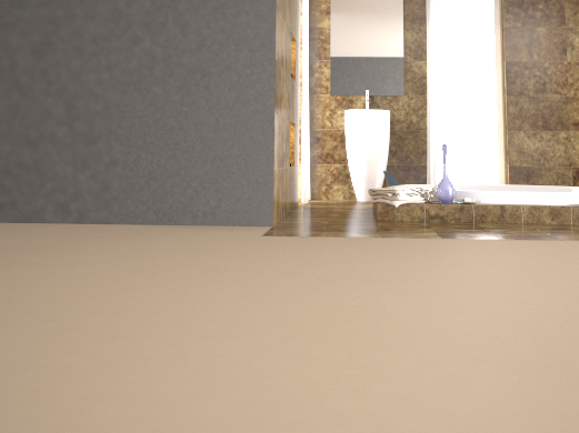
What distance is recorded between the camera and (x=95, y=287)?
346cm

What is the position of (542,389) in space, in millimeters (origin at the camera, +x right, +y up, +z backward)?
(501, -327, -2043)

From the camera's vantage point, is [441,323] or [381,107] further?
[381,107]

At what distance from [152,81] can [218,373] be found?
4.40 metres

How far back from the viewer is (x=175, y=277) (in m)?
3.75

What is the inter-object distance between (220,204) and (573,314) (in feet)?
11.9

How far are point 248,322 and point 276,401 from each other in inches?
33.7

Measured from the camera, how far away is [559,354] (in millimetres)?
2382

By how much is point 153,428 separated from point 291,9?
6267 mm

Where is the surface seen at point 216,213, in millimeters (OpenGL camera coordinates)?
(-470, 29, -6346)

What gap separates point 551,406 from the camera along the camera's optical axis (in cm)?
191

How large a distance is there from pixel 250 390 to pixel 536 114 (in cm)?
843

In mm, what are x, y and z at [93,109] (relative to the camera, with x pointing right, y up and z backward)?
(-1289, 696, -6365)

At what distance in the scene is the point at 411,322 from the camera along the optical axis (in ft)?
9.19

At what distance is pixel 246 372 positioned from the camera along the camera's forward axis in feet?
7.11

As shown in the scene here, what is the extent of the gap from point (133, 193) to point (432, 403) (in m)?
4.66

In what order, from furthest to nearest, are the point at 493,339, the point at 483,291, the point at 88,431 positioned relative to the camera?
1. the point at 483,291
2. the point at 493,339
3. the point at 88,431

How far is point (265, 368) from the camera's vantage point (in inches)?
87.1

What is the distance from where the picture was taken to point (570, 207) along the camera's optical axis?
22.3ft

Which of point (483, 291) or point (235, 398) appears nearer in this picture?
point (235, 398)

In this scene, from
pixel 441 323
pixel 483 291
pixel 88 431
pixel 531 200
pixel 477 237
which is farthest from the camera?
pixel 531 200

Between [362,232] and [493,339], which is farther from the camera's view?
[362,232]

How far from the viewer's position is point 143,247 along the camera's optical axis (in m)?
4.90
